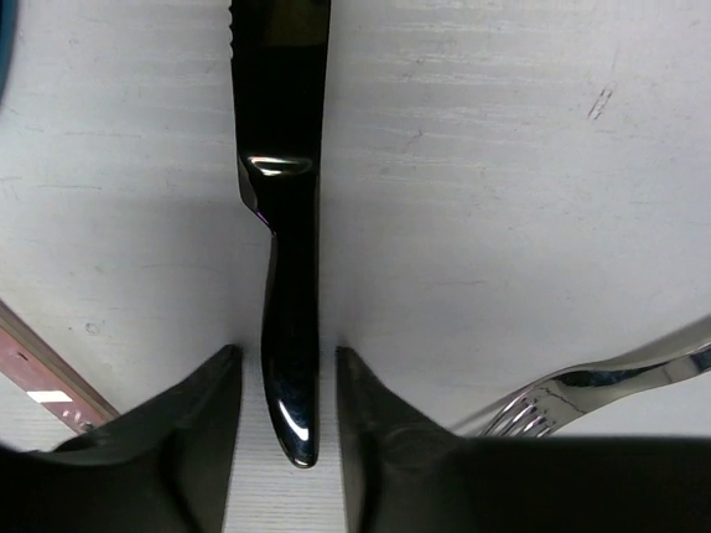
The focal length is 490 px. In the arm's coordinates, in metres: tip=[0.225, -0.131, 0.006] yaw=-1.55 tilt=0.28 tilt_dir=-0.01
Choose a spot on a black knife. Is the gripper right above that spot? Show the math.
Black knife: at (280, 36)
Going straight down, the gripper lands at: (287, 356)
Error right in the image ≈ 0.001 m
Error up in the image ≈ 0.087 m
Image right, in the arm's axes = (cos(yaw), sin(yaw)) = (cos(-1.55), sin(-1.55)) = (0.021, -1.000)
Image up, in the arm's axes = (-sin(yaw), cos(yaw)) = (1.000, 0.021)
Move = error right · image right + error up · image up = 0.001 · (0.021, -1.000) + 0.087 · (1.000, 0.021) = (0.087, 0.001) m
Goal = tip + move = (0.225, -0.131) + (0.087, 0.001) = (0.312, -0.130) m
Length of the move = √(0.087² + 0.001²) = 0.087 m
Lined up (within 0.02 m)? 0.087 ≥ 0.02, so no
